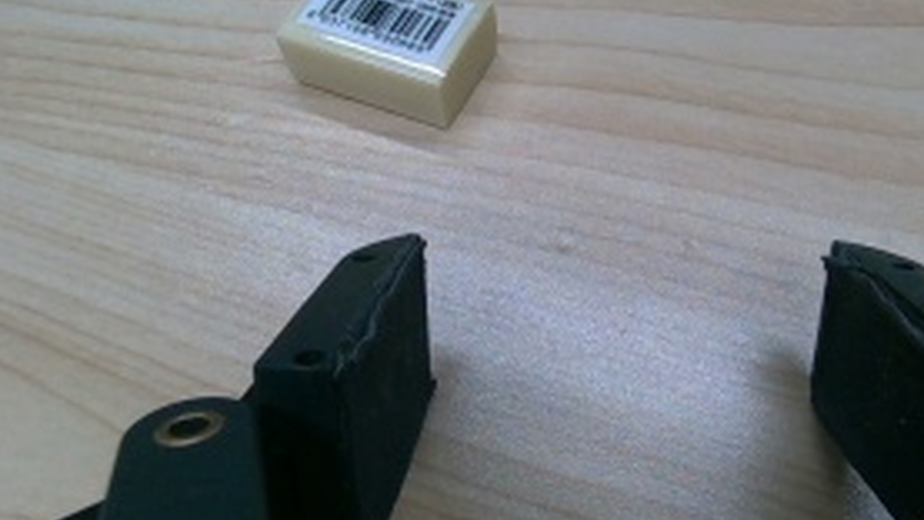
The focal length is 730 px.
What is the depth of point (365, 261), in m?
0.085
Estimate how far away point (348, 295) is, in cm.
7.7
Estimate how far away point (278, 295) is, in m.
0.114
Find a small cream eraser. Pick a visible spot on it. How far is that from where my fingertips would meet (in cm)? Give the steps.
Where the fingertips would meet: pixel (619, 311), depth ≈ 11.2 cm
Small cream eraser: pixel (385, 35), depth ≈ 12.4 cm
Forward = object depth - fingertip depth = 12.4 - 11.2 = 1.2 cm
Right of the fingertips ≈ -3.9 cm
Down from the fingertips ≈ -4.7 cm
Total distance = sqrt(forward^2 + right^2 + down^2) = sqrt(1.2^2 + (-3.9)^2 + (-4.7)^2) = 6.2 cm
